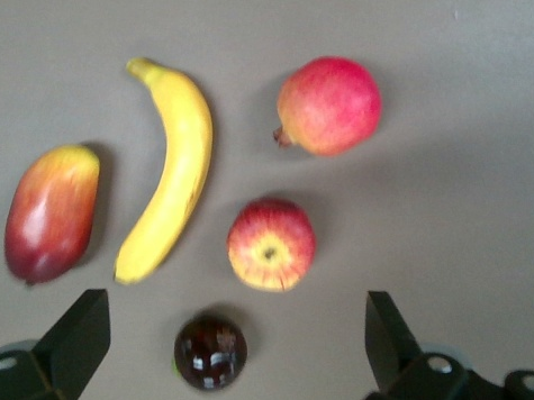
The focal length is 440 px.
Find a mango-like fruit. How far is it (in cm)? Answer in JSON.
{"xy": [53, 211], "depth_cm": 33.9}
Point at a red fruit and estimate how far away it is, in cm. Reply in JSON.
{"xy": [328, 106], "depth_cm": 30.4}
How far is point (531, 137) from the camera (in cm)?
37.0
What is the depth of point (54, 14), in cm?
38.1
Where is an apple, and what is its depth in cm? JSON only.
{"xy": [272, 245], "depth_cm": 32.3}
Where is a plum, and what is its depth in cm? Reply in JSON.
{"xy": [210, 353], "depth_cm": 34.3}
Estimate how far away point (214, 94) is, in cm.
38.0
